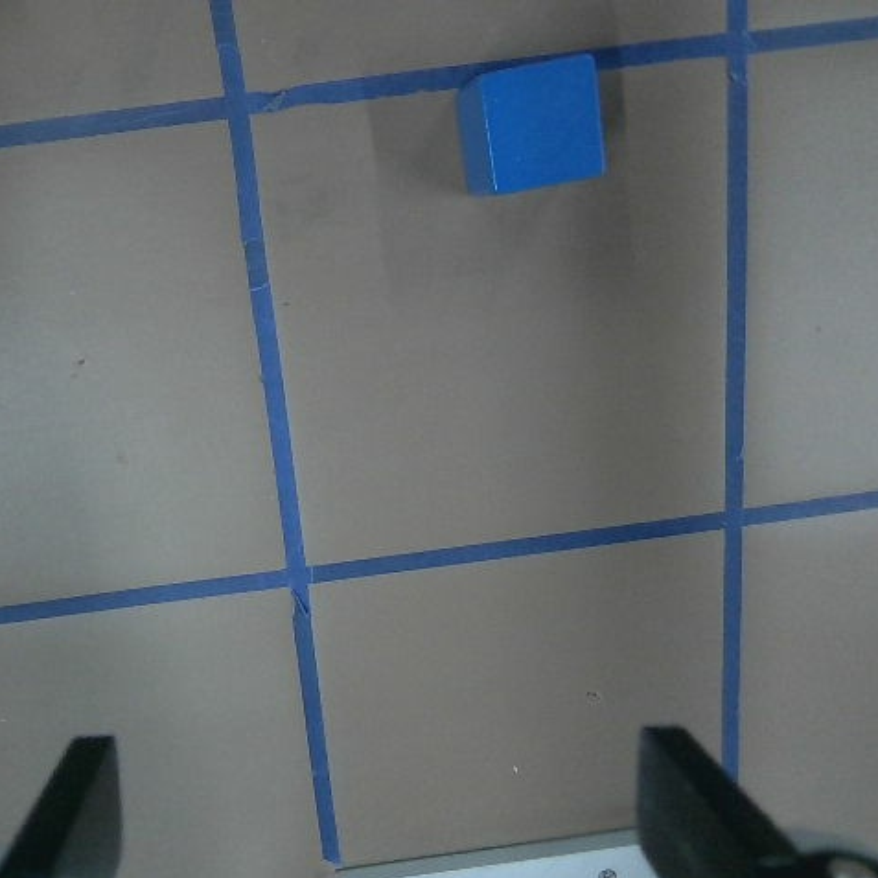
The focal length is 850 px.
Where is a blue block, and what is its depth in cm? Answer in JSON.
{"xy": [532, 129], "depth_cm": 36.0}
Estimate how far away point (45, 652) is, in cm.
46.5
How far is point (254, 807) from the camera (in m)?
0.497
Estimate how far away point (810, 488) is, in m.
0.461
